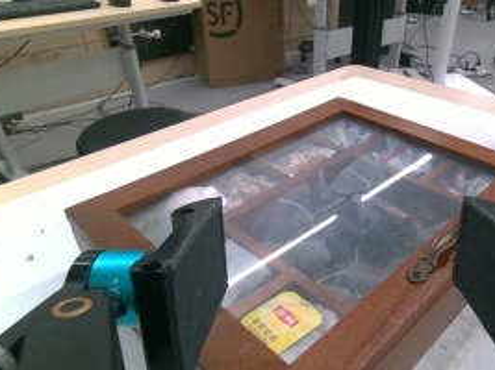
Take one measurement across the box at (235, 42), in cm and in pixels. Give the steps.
True size: about 56.8 cm
Edge pixels: (196, 44), (283, 40)
Size in pixels = sqrt((283 - 196)^2 + (44 - 40)^2) = 87 px
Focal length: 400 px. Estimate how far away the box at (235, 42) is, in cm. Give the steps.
Distance from the camera = focal length * true size / size in pixels = 400 * 56.8 / 87 = 261.1 cm
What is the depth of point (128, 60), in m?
1.70
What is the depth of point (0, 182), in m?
1.64
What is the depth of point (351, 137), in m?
0.34
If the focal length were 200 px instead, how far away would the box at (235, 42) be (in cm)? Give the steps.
Distance from the camera = focal length * true size / size in pixels = 200 * 56.8 / 87 = 130.6 cm
